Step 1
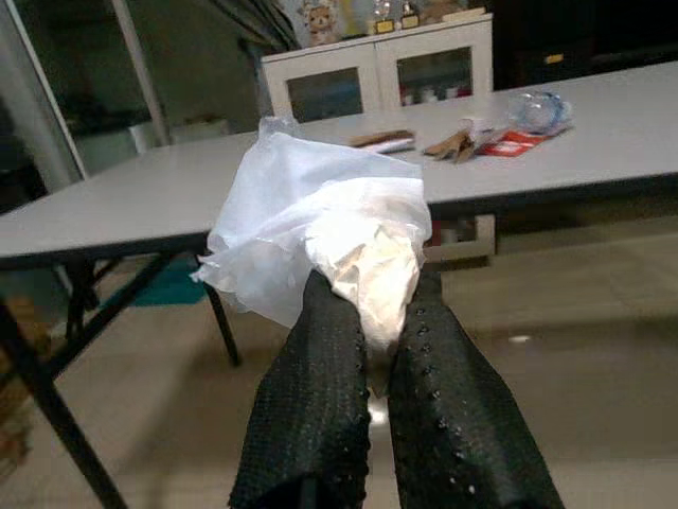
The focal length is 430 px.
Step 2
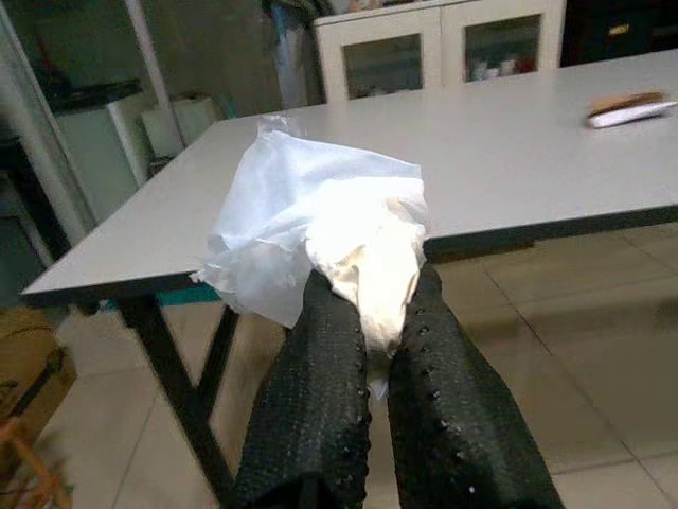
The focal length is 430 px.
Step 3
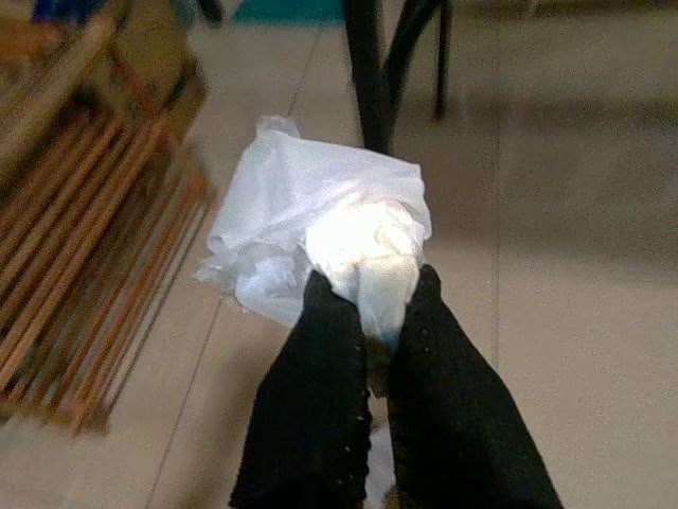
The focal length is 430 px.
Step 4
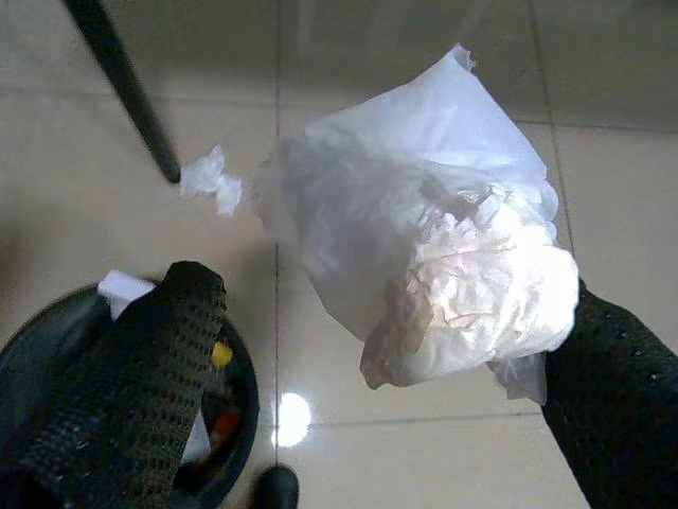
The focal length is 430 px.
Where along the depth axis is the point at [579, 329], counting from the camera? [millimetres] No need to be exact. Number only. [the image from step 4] 71
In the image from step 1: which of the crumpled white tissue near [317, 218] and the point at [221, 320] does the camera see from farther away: point at [221, 320]
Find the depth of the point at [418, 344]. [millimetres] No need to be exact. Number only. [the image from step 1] 67
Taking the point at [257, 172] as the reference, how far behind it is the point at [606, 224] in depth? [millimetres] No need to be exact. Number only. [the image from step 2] 218
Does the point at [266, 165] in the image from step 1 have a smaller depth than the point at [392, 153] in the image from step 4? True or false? False.
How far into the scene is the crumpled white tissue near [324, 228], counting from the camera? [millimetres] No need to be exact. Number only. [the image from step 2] 91
